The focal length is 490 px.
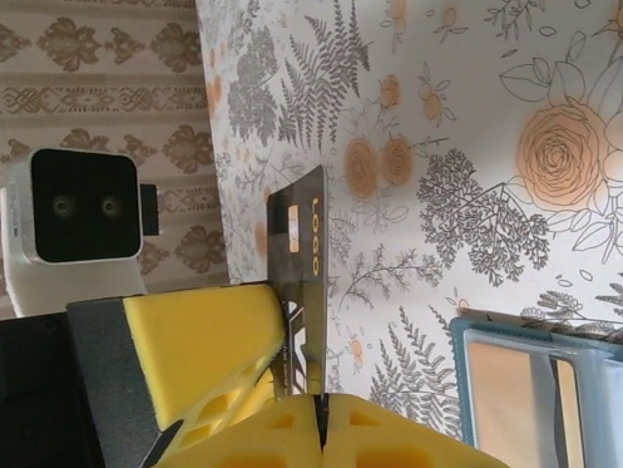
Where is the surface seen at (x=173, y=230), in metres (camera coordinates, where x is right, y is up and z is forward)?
(-0.190, 0.005, 0.677)

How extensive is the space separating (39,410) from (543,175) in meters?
0.198

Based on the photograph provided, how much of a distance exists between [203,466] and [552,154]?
0.176m

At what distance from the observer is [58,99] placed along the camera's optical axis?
615mm

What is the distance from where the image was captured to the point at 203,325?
0.405 ft

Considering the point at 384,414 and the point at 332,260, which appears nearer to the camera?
the point at 384,414

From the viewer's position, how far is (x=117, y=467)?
13.1 centimetres

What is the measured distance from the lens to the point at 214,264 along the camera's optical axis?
0.702 metres

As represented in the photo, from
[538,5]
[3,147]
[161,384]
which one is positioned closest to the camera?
[161,384]

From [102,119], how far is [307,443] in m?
0.654

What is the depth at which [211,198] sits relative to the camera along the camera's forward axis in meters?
0.699

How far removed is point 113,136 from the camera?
0.644m

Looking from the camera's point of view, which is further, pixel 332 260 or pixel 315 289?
pixel 332 260

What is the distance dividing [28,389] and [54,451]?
0.79 inches

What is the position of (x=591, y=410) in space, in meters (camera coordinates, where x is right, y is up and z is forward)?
(0.103, -0.065, 0.177)

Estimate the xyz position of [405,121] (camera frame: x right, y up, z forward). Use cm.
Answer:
(5.2, 6.2, 27.0)

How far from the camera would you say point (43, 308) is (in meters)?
0.183

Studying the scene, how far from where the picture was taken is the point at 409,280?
11.31 inches

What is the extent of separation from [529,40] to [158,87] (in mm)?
574

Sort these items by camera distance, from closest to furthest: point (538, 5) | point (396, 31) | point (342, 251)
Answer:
1. point (538, 5)
2. point (396, 31)
3. point (342, 251)

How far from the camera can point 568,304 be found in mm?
192

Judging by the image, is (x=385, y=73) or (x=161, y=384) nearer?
(x=161, y=384)

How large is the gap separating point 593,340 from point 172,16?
2.196ft
